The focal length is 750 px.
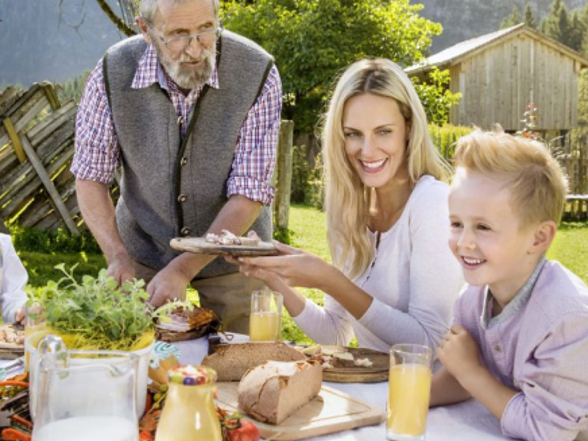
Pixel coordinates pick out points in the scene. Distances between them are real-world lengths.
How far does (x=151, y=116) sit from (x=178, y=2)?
688mm

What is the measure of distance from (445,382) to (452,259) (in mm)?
677

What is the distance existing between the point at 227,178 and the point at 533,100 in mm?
29610

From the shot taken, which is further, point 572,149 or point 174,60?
point 572,149

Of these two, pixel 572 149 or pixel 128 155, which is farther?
pixel 572 149

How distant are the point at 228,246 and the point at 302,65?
17.8m

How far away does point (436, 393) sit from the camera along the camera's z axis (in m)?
2.12

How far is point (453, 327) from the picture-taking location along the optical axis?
7.10ft

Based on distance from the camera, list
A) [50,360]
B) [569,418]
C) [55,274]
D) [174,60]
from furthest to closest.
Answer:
[55,274] → [174,60] → [569,418] → [50,360]

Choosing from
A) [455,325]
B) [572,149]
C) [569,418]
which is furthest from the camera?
[572,149]

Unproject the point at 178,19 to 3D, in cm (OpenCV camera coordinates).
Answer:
(-48, -83, 308)

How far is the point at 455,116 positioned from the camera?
29185 mm

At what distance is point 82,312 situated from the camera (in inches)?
66.7

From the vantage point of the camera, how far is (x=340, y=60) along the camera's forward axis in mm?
19496

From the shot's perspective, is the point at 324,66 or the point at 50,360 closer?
the point at 50,360

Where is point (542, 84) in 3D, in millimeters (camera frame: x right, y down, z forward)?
(10331, -5661, 31160)

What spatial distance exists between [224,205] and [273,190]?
24 centimetres

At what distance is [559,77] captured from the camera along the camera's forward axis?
31416 mm

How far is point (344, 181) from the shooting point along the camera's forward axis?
303 cm

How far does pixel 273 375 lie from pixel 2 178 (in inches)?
348

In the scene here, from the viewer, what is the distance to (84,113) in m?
3.66

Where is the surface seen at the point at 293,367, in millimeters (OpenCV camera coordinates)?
(-2, 372, 1907)

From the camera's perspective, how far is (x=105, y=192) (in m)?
3.59
